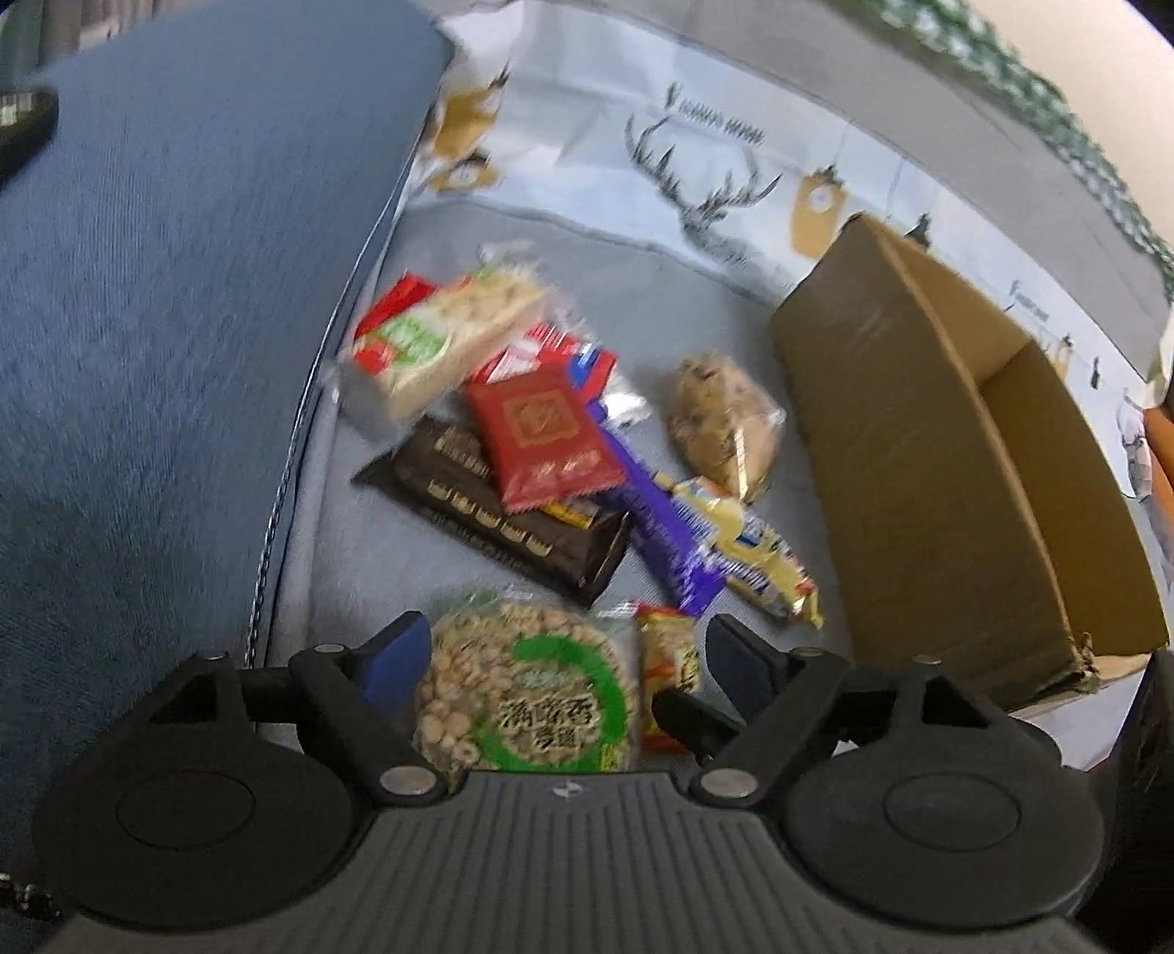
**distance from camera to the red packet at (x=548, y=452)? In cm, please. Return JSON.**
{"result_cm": 23.7}

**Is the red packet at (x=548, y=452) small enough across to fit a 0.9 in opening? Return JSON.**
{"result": false}

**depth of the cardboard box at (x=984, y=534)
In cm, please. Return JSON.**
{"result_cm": 20.0}

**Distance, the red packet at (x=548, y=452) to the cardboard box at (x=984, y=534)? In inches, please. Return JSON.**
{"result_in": 8.2}

